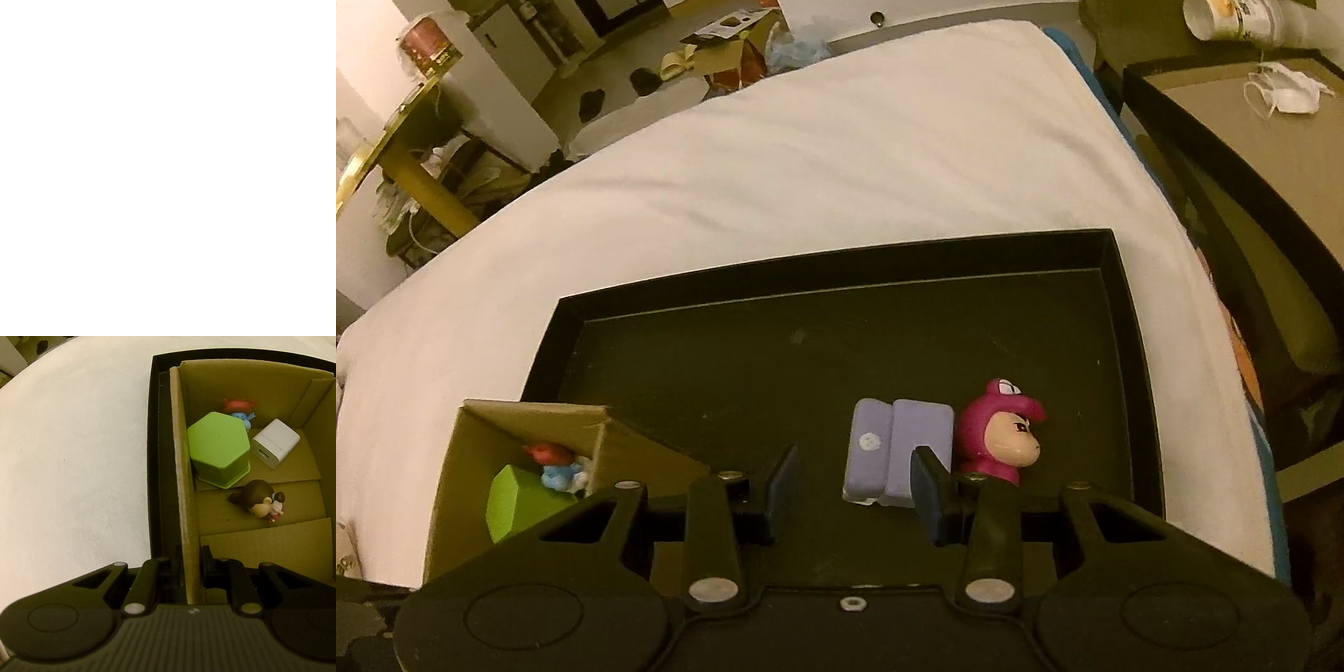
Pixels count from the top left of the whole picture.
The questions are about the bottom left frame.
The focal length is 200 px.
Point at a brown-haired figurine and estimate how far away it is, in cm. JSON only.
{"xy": [260, 502], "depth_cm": 15.9}
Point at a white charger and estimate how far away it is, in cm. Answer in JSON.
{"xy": [275, 442], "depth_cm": 18.1}
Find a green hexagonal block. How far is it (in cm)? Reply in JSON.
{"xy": [219, 448], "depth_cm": 14.4}
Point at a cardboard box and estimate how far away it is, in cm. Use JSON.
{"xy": [181, 474], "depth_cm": 10.8}
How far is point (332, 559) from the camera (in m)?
0.17
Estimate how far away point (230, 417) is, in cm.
15.0
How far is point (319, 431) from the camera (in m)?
0.18
